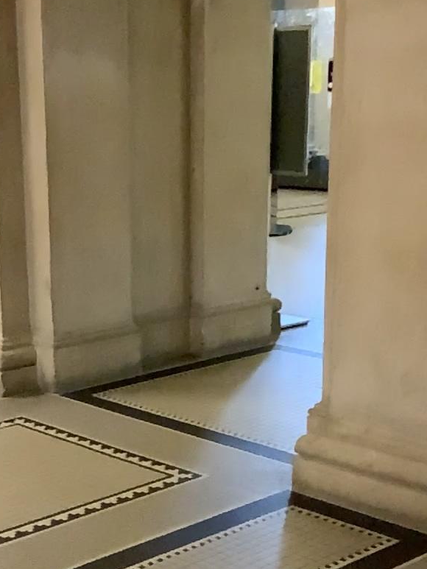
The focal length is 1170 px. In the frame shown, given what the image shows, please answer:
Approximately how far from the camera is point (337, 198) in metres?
4.32

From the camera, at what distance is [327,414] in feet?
14.6

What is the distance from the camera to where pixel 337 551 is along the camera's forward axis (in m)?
3.90

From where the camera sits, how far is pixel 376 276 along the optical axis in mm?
4194

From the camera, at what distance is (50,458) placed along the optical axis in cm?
479
